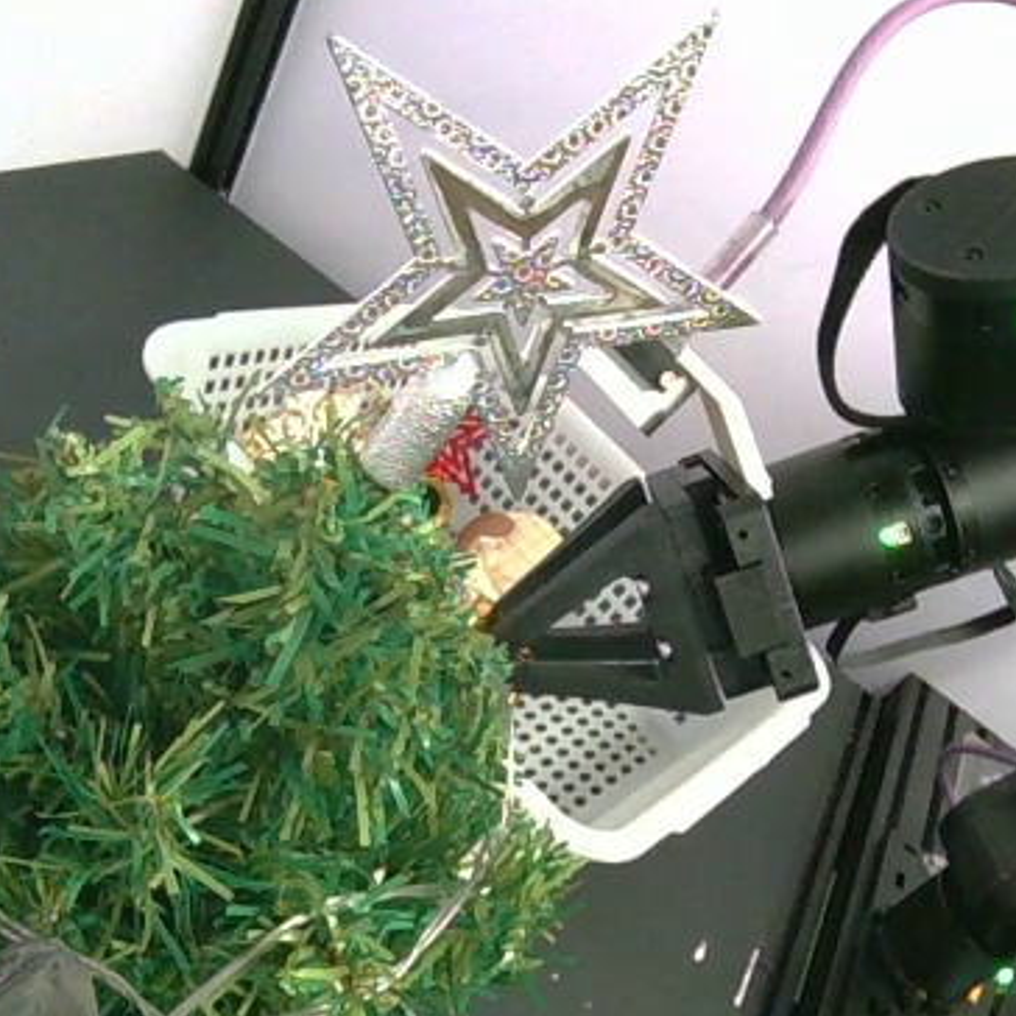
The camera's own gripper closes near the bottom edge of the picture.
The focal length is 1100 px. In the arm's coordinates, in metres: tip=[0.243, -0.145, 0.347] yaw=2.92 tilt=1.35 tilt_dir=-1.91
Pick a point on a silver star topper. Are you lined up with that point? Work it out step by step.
Silver star topper: at (531, 269)
Spot straight below the gripper: below the picture
Error right in the picture ≈ -0.012 m
Error up in the picture ≈ 0.130 m
Picture right, in the arm's axes = (cos(yaw), sin(yaw)) = (cos(2.92), sin(2.92)) = (-0.976, 0.220)
Picture up, in the arm's axes = (-sin(yaw), cos(yaw)) = (-0.220, -0.976)
Move = error right × picture right + error up × picture up = -0.012 × (-0.976, 0.220) + 0.130 × (-0.220, -0.976) = (-0.017, -0.130) m
Goal = tip + move = (0.243, -0.145) + (-0.017, -0.130) = (0.226, -0.275) m
Distance to move = √((-0.017)² + (-0.130)²) = 0.131 m
Lined up (within 0.02 m)? 0.131 ≥ 0.02, so no
